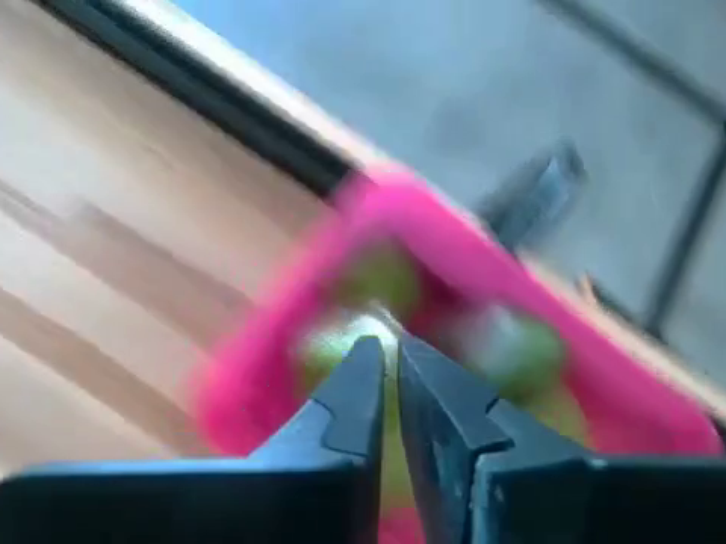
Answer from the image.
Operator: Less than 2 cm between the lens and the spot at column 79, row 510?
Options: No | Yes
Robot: No
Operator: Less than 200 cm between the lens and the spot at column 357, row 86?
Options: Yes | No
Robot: Yes
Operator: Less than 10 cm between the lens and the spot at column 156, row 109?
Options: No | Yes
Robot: No
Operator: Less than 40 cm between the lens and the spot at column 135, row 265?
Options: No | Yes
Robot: Yes
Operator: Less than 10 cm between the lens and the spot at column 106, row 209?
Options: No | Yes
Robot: No
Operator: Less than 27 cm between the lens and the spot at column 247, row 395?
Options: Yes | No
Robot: Yes
